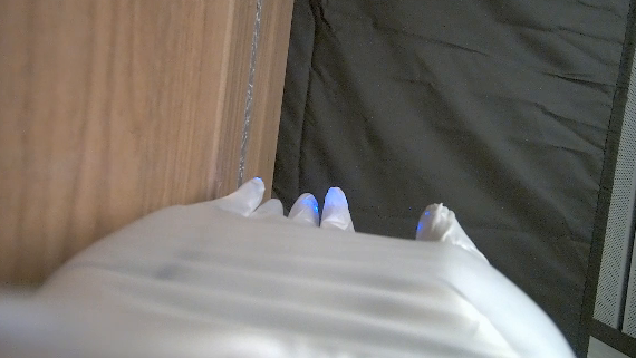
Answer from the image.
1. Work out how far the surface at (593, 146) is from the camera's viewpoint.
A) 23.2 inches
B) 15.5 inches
A)
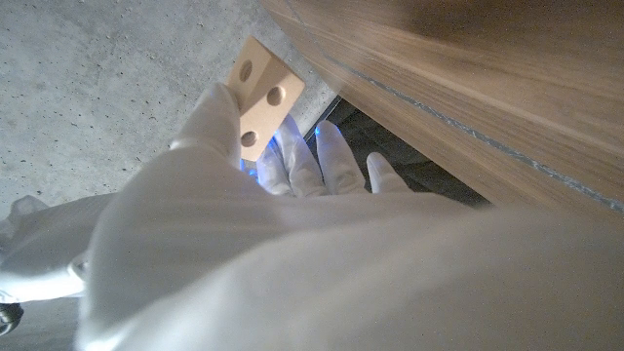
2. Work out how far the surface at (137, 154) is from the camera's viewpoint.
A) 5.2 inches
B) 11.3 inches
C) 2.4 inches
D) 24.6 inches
D)
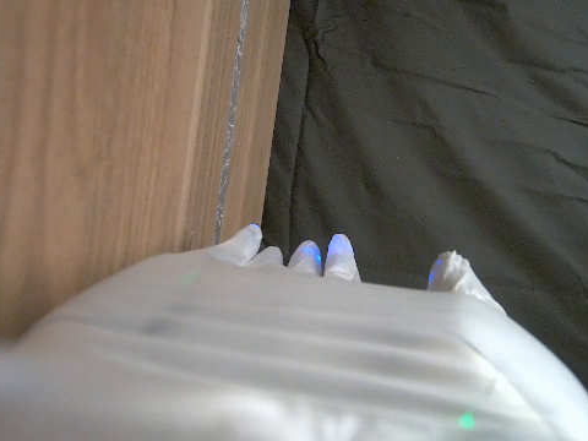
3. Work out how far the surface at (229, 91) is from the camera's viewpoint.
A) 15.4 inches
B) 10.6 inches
B)
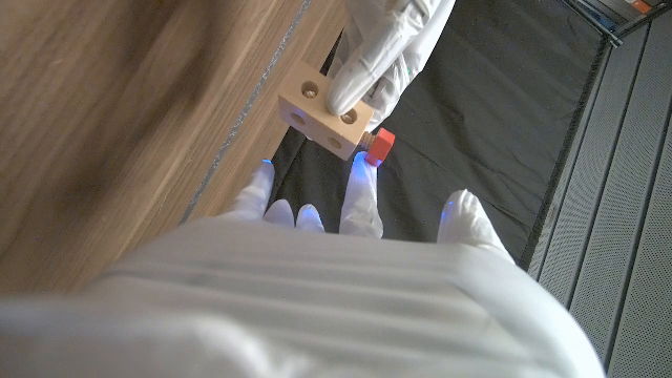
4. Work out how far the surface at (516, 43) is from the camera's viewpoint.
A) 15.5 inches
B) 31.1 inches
B)
